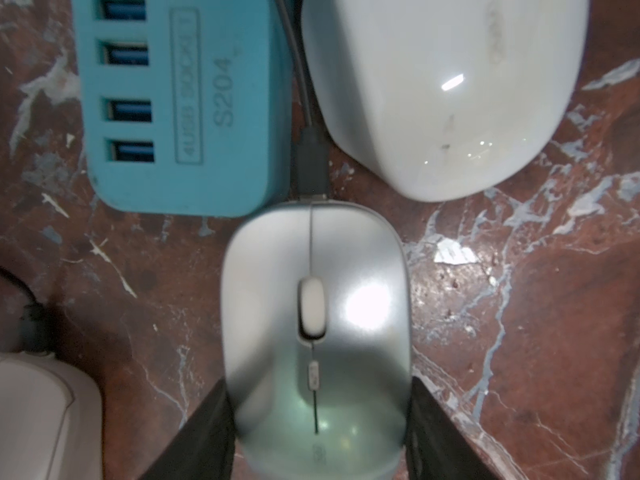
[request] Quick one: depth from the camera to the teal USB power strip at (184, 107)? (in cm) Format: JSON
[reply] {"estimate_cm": 6.8}
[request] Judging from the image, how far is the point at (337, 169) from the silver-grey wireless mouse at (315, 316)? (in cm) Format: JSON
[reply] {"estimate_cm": 5.0}
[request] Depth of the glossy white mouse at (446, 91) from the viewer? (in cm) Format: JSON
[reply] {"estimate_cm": 6.3}
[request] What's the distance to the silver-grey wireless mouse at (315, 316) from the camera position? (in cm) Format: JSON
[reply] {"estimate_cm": 7.5}
